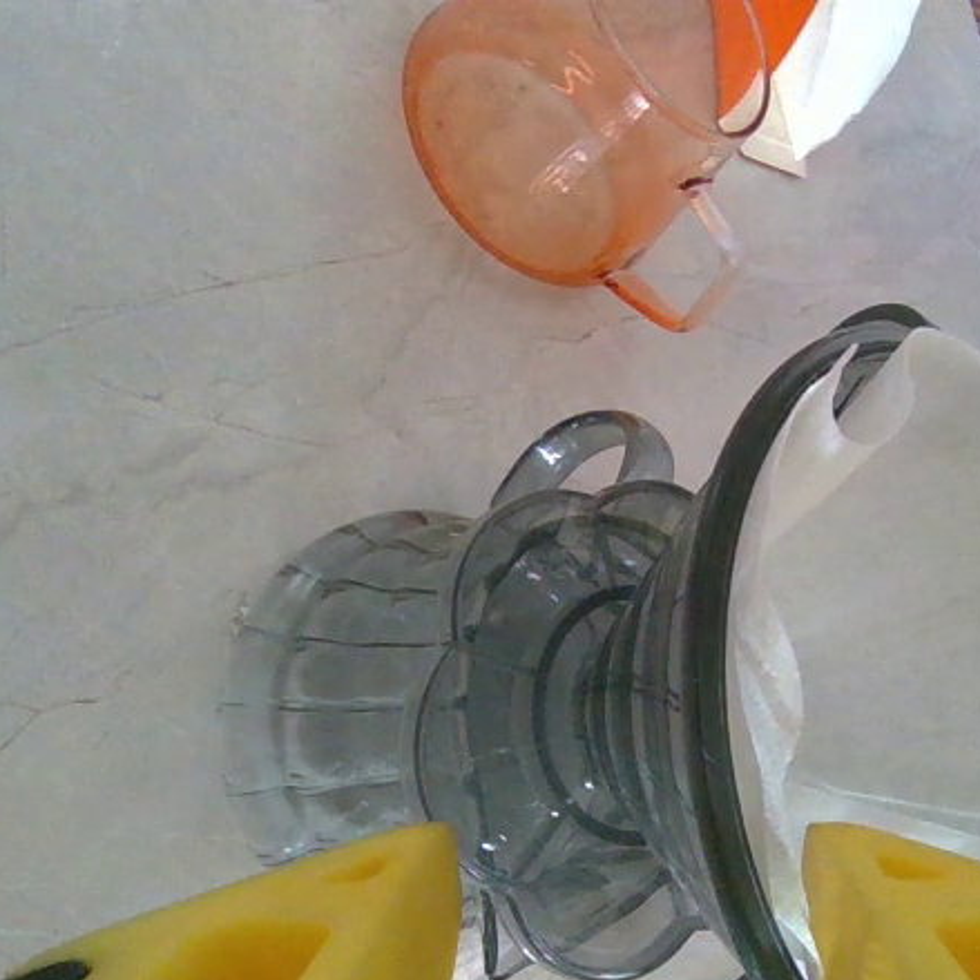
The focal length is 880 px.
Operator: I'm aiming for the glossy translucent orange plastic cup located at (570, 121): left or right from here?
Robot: left
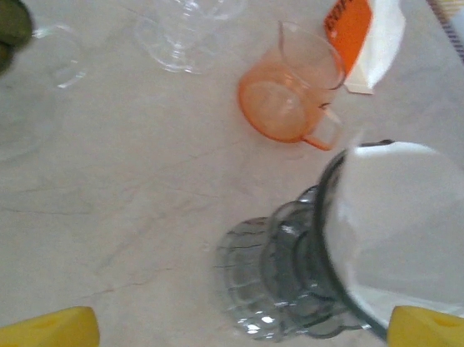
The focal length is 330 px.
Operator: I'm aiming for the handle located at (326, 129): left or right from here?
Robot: right
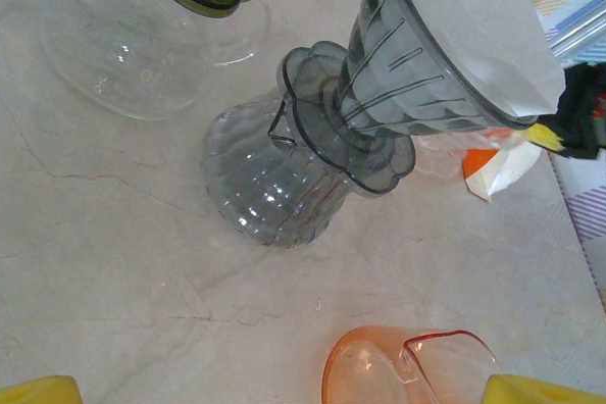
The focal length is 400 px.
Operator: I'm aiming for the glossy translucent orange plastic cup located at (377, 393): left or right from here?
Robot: right
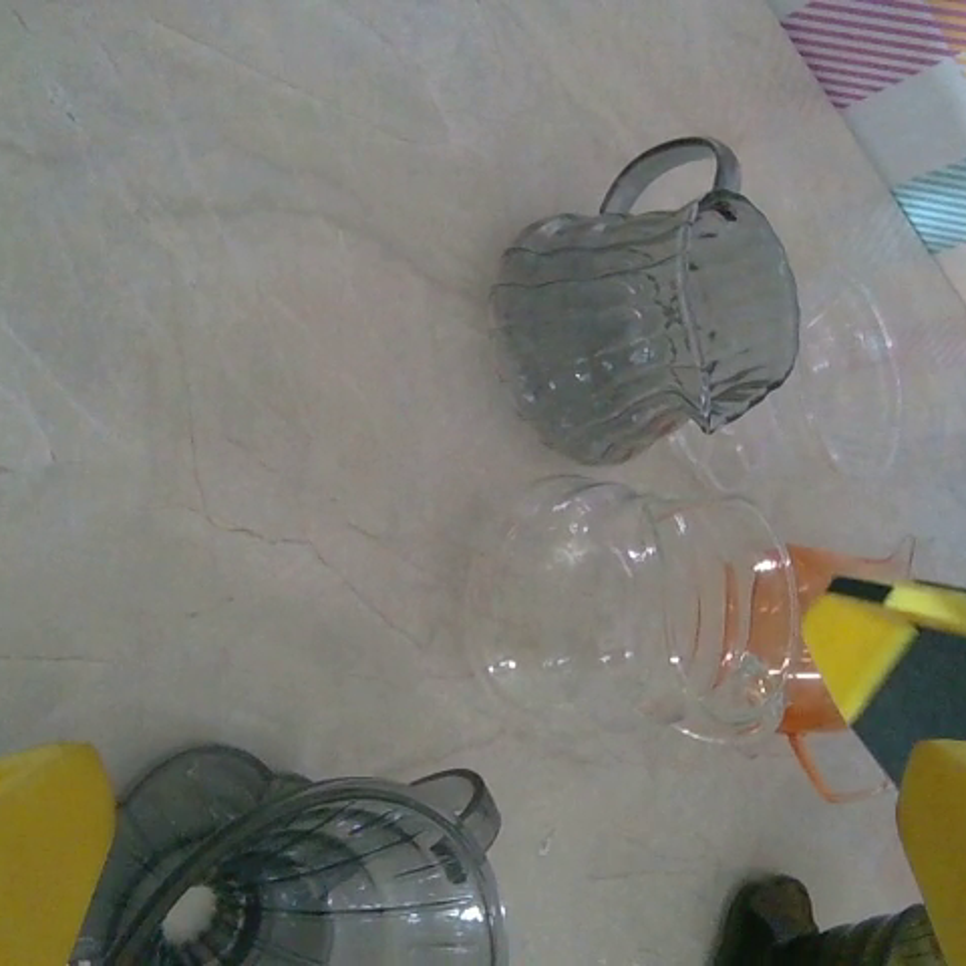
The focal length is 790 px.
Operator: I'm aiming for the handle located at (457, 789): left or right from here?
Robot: left
